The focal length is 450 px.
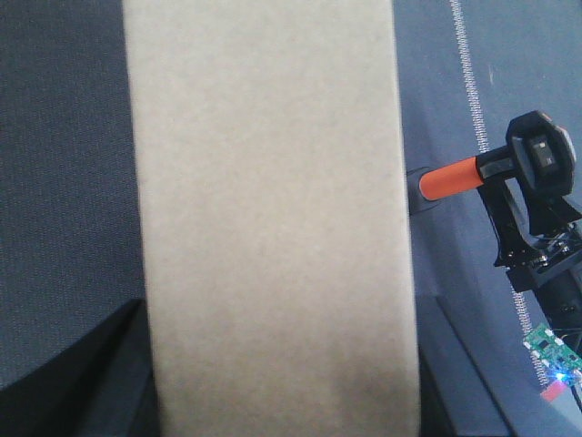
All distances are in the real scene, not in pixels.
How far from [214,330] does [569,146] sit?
0.316 metres

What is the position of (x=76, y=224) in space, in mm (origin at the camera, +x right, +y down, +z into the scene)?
(-117, 14, 265)

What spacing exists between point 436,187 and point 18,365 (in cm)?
31.9

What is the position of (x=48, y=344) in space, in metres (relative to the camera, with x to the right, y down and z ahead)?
(-0.123, 0.078, 0.245)

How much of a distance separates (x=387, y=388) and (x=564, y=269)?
12.93 inches

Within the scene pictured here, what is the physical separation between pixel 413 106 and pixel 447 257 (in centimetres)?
15.6

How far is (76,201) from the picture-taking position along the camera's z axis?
268mm

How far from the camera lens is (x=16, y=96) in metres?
0.262

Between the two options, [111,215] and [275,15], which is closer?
[275,15]

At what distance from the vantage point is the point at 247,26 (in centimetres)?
7.5

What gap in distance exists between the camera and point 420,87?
474mm

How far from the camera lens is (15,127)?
10.12 inches

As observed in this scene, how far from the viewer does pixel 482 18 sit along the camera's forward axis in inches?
22.24

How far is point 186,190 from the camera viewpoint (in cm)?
7.6

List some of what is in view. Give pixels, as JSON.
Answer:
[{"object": "green circuit board", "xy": [550, 350]}]

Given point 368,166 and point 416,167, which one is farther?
point 416,167

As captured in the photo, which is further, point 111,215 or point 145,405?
point 111,215

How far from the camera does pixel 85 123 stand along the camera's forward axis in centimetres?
28.1
